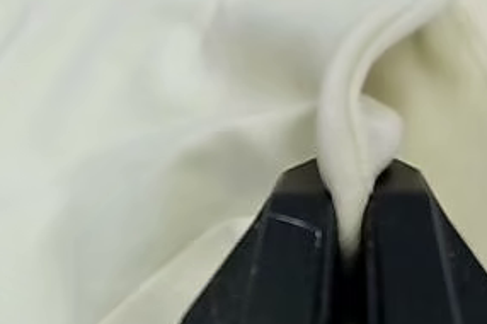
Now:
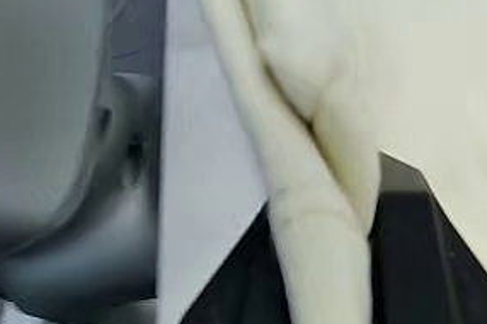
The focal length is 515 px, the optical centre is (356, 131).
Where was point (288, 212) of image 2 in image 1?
moved
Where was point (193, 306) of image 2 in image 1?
on the gripper
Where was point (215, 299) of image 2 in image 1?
on the gripper
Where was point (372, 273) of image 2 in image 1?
on the gripper
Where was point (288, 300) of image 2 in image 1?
on the gripper
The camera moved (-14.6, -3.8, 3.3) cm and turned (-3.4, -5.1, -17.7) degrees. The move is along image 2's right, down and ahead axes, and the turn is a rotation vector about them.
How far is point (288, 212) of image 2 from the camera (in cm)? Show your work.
Same point in image 1: it moved, so can't triangulate
Estimated depth ≈ 6.4 cm
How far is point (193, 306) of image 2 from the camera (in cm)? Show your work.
Same point in image 1: it moves with the camera, so can't triangulate
Estimated depth ≈ 6.2 cm
